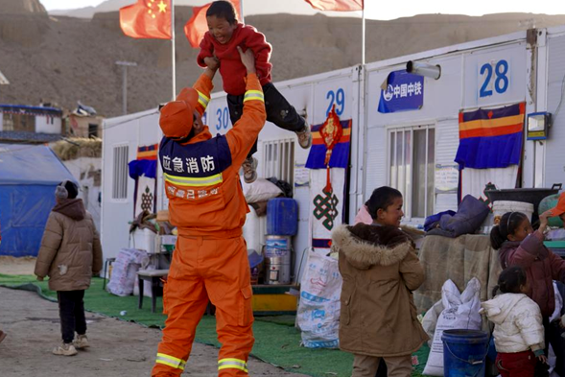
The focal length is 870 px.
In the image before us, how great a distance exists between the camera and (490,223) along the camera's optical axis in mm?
9416

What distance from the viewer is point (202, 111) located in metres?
6.10

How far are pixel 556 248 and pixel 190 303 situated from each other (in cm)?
356

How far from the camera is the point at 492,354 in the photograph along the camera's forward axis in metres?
7.64

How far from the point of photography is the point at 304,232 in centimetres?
1358

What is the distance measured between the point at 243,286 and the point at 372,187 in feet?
21.8

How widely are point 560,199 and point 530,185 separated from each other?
2.62 meters

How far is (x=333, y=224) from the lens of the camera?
1278 centimetres

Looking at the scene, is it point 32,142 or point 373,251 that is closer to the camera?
point 373,251

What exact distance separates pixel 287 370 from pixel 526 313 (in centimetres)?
292

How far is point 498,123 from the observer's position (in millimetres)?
9799

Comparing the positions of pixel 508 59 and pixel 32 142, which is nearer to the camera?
pixel 508 59

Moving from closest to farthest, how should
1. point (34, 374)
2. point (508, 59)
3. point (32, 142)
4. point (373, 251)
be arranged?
1. point (373, 251)
2. point (34, 374)
3. point (508, 59)
4. point (32, 142)

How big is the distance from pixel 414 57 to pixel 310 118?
2638mm

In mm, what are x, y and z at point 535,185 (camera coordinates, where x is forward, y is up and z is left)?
(9257, 32, -2720)

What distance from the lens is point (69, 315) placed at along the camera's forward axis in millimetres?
9248

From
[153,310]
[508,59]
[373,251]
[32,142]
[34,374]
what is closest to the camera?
[373,251]

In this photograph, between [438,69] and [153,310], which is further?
[153,310]

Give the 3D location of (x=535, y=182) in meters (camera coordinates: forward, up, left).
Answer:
(9.26, 0.06, -2.72)

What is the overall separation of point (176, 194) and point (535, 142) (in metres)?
4.92

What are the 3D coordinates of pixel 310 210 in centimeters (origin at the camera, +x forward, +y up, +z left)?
(1341, -34, -43)

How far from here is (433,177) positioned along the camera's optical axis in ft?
36.8

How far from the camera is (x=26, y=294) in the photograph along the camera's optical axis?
53.6ft
